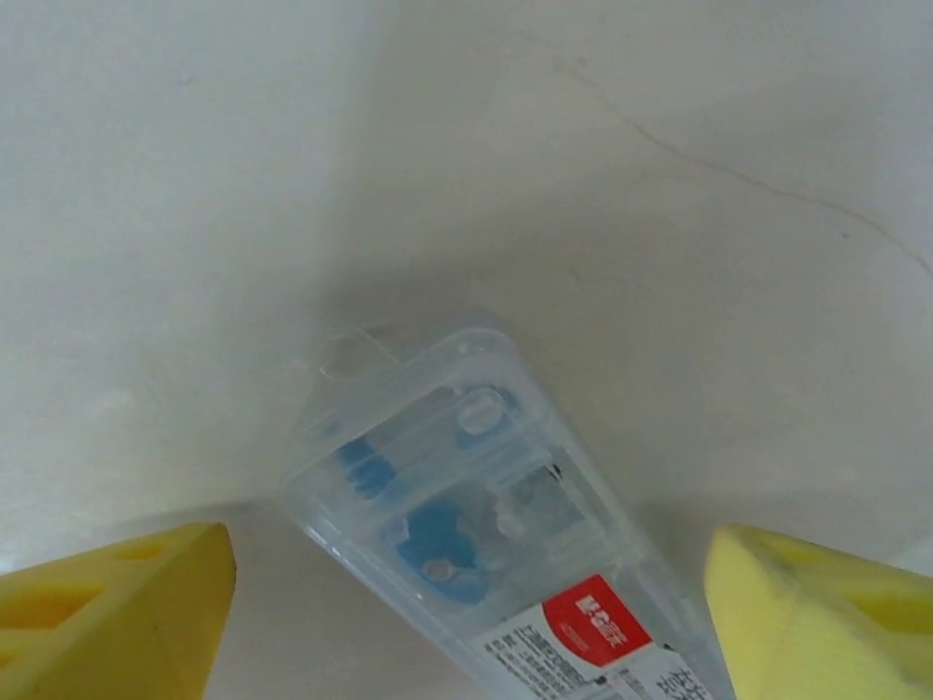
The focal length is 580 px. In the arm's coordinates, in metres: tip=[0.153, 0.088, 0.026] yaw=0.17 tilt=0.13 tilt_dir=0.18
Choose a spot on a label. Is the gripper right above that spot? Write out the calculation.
Label: pixel (575, 645)
Going straight down, the gripper lands at: (471, 554)
Error right in the picture ≈ 0.018 m
Error up in the picture ≈ -0.022 m
Picture right, in the arm's axes = (cos(yaw), sin(yaw)) = (cos(0.17), sin(0.17)) = (0.986, 0.169)
Picture up, in the arm's axes = (-sin(yaw), cos(yaw)) = (-0.169, 0.986)
Move = error right × picture right + error up × picture up = 0.018 × (0.986, 0.169) + (-0.022) × (-0.169, 0.986) = (0.021, -0.019) m
Goal = tip + move = (0.153, 0.088) + (0.021, -0.019) = (0.174, 0.069) m
Distance to move = √(0.021² + (-0.019)²) = 0.028 m
Lined up (within 0.02 m)? 0.028 ≥ 0.02, so no
